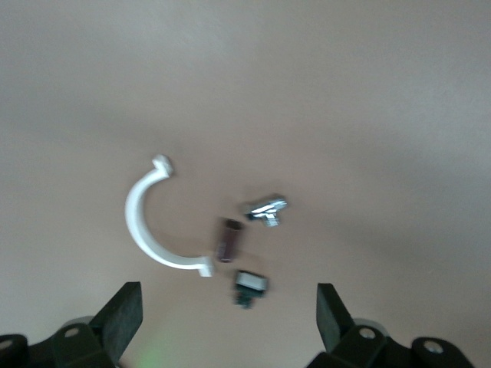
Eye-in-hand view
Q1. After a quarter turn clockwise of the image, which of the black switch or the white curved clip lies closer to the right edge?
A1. the white curved clip

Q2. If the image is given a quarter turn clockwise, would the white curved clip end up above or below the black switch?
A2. above

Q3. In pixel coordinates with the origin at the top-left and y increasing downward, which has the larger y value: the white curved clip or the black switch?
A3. the black switch

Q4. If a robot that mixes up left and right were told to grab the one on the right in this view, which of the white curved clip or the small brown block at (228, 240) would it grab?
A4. the white curved clip

